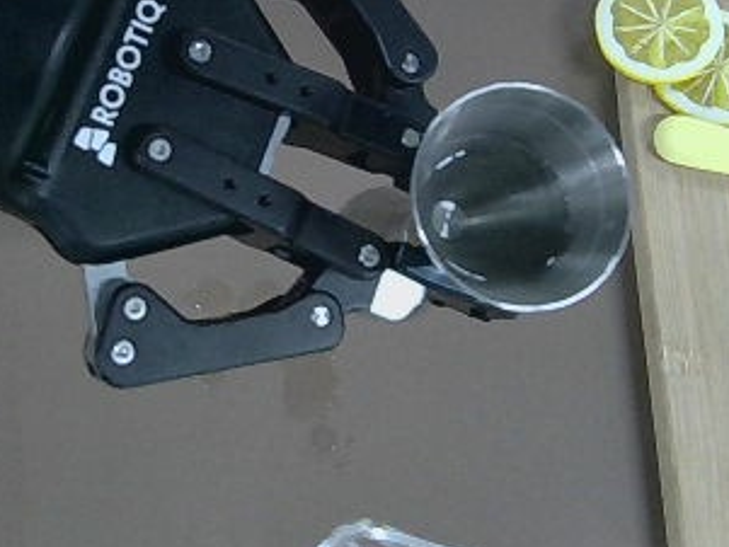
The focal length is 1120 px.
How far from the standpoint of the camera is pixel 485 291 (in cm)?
25.3

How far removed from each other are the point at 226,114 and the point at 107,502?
272mm

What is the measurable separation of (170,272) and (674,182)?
0.757 feet

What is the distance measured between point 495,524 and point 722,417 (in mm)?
107

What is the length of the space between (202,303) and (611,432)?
0.189 metres

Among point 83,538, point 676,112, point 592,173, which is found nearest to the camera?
point 592,173

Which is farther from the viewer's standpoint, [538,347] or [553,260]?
[538,347]

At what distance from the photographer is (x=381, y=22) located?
27.6 cm

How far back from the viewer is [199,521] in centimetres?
48.5

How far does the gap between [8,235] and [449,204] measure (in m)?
0.298

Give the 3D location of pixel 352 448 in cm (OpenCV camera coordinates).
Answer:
(-0.6, 7.6, 49.6)

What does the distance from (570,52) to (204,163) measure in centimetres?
32.7

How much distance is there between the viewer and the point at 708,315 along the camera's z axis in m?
0.501

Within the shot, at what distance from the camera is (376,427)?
49.8cm

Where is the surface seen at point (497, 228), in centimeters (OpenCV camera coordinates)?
(3.1, -1.1, 26.2)

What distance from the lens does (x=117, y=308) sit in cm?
25.2

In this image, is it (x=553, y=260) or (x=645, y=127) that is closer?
(x=553, y=260)

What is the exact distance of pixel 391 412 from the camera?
19.69 inches

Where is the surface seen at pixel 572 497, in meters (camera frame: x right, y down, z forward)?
(0.089, 0.095, 0.498)

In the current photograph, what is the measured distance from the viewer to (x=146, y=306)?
0.254m

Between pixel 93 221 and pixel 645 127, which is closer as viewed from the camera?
pixel 93 221

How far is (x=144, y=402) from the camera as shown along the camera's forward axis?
0.493 meters

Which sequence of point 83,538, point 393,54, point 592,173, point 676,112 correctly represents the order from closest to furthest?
point 592,173, point 393,54, point 83,538, point 676,112
